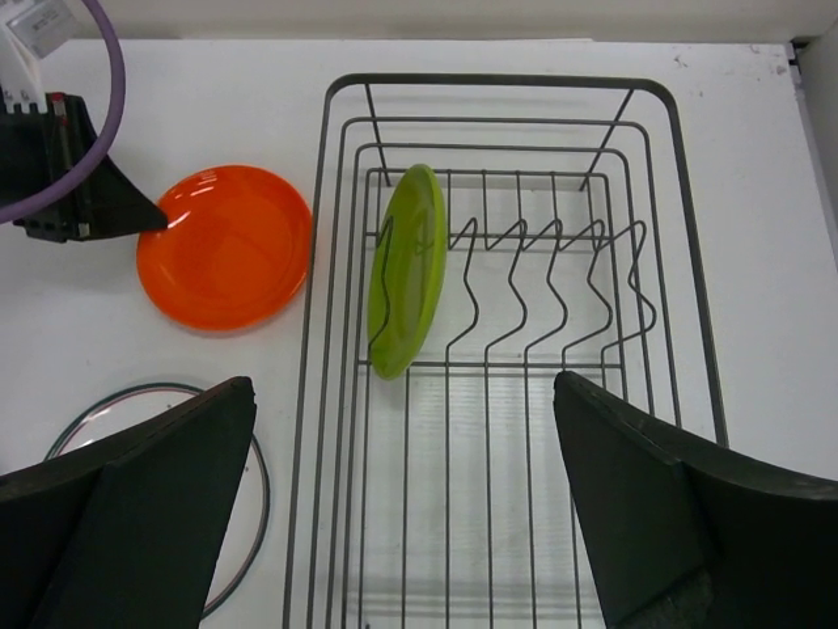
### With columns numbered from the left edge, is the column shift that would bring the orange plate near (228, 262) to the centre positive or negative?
positive

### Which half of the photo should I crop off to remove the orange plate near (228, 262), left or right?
left

